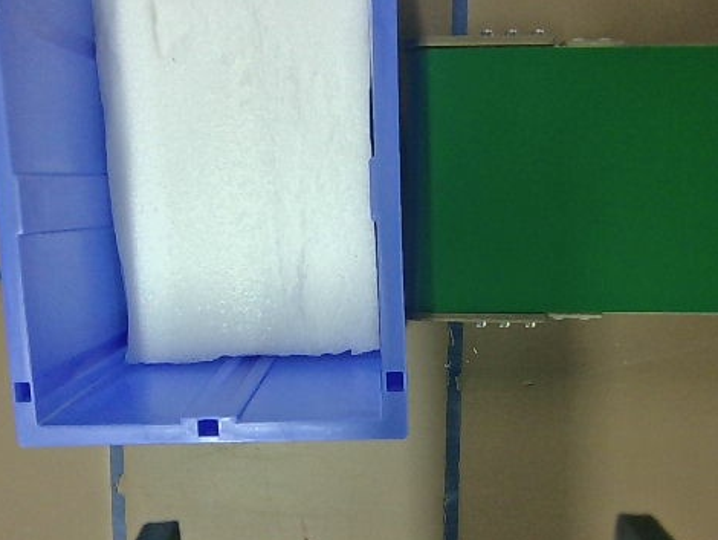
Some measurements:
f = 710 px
[request] Can you tell me whether pixel [365, 422] or pixel [203, 46] is closer to the camera? Answer in a sentence.
[reply] Between pixel [203, 46] and pixel [365, 422], the nearer to the camera turns out to be pixel [365, 422].
[request] Can you tell me whether pixel [200, 426] or pixel [161, 286] is closer to the camera? Answer in a sentence.
[reply] Between pixel [161, 286] and pixel [200, 426], the nearer to the camera turns out to be pixel [200, 426].
[request] So how far is pixel [497, 274] from pixel [203, 46]? Give it in centimeters. Answer in a sentence.
[reply] The straight-line distance between pixel [497, 274] and pixel [203, 46] is 22.5 centimetres.
[request] 100 centimetres — is pixel [347, 187] closer than that to the camera? True or false?
[reply] True
[request] What's the depth to pixel [67, 230]? Give it in centimeters. Answer in a sentence.
[reply] The image puts pixel [67, 230] at a depth of 39.6 centimetres.
